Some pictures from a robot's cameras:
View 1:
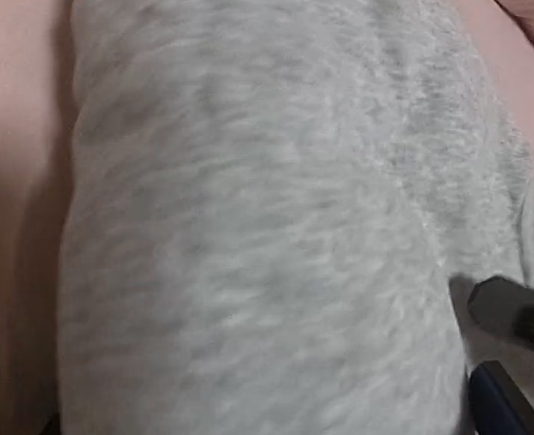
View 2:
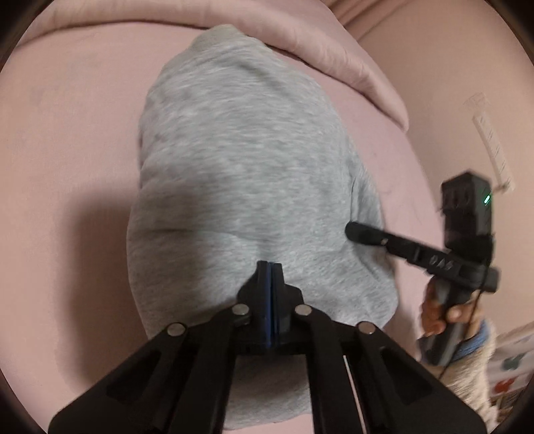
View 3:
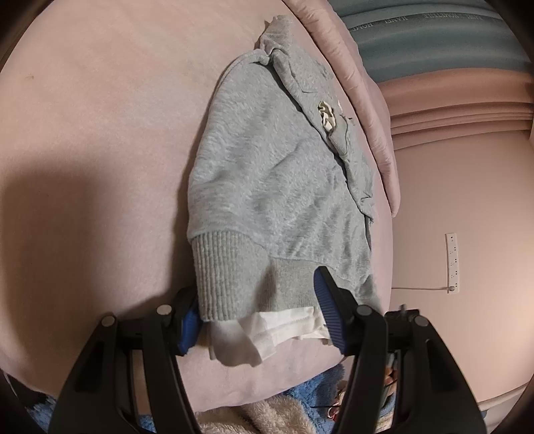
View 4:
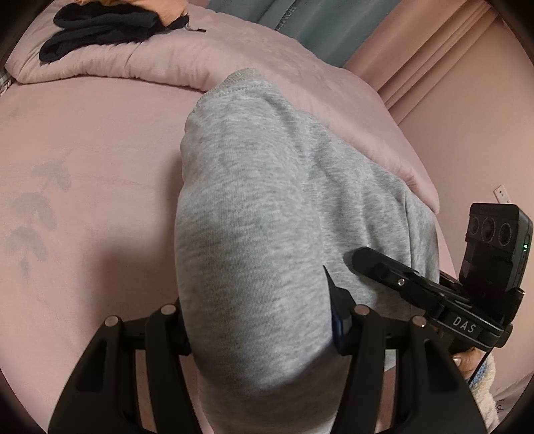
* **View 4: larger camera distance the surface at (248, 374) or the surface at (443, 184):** the surface at (443, 184)
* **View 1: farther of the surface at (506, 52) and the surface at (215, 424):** the surface at (506, 52)
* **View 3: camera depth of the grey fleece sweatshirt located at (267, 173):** 153 mm
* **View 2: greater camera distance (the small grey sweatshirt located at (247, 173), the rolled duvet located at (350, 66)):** the rolled duvet
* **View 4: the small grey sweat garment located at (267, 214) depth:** 74 mm
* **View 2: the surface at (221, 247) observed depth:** 103 mm
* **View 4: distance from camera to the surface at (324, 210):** 144 mm
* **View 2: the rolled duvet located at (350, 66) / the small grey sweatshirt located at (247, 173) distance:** 415 mm
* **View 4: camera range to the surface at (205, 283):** 67 mm
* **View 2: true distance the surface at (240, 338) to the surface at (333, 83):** 461 mm
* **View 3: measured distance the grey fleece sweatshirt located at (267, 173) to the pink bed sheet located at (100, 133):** 117 mm
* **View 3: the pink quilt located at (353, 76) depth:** 479 mm
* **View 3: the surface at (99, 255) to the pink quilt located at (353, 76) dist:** 694 mm
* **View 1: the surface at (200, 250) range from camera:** 69 mm
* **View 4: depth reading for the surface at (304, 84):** 384 mm
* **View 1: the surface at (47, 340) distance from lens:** 90 mm
